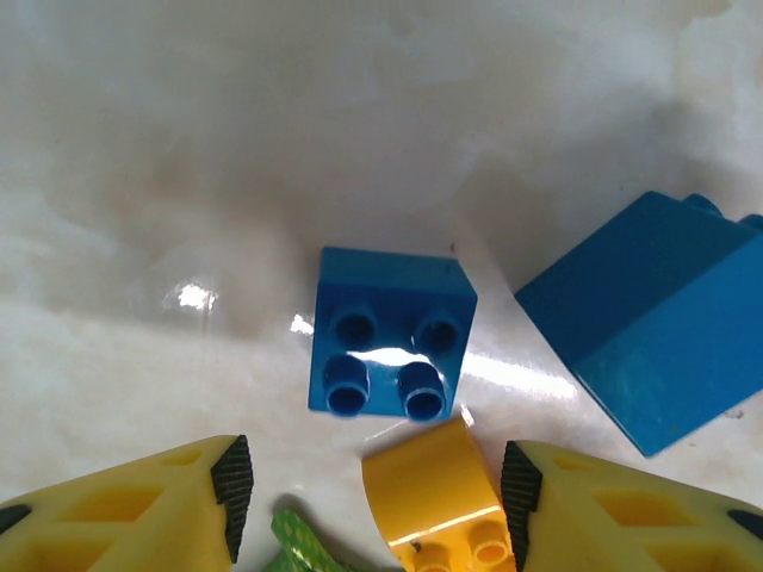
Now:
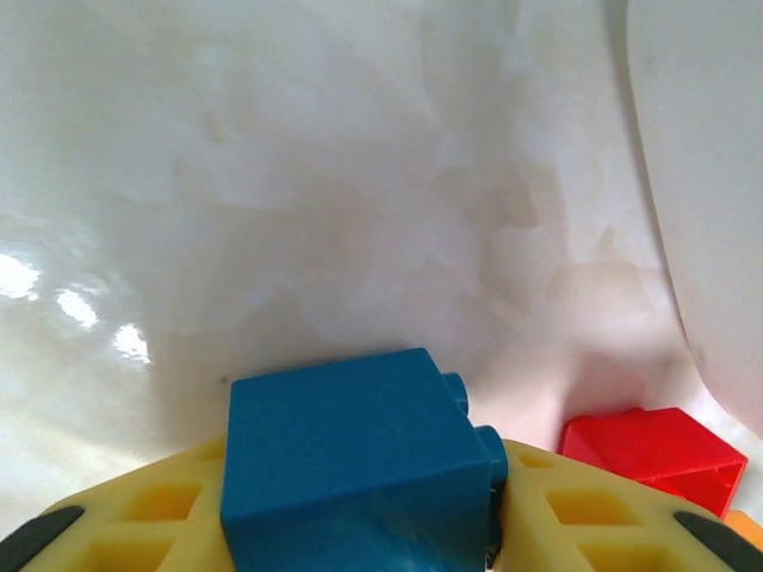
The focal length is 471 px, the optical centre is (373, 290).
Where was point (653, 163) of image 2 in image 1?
out of view
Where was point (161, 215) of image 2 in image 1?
[379, 108]
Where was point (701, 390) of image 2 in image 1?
out of view
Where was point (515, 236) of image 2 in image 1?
[712, 22]
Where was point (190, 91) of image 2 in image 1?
out of view
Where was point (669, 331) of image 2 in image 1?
out of view
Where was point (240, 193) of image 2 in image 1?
[437, 68]
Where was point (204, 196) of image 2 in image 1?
[408, 80]
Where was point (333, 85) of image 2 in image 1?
out of view
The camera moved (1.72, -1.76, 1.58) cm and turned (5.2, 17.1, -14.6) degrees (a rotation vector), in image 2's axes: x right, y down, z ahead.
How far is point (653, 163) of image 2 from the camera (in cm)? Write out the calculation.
In image 1: out of view, so can't triangulate
Depth by eye ~ 9.6 cm
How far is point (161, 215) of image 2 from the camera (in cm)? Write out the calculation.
In image 1: (379, 108)
Lens distortion: small
Corrected for the turn = (379, 108) rotated by (-5.2, -17.1, 14.6) degrees = (279, 141)
Shift in x = 279 - 161 = 118 px
Pixels from centre = 279 - 373 = -94 px
Depth = (focal length * move right - pixels from centre * move ahead) / shift = (471 * 1.72 - (-94) * 1.58) / 118 = (810.12 - (-148.52)) / 118 = 958.64 / 118 = 8.1 cm
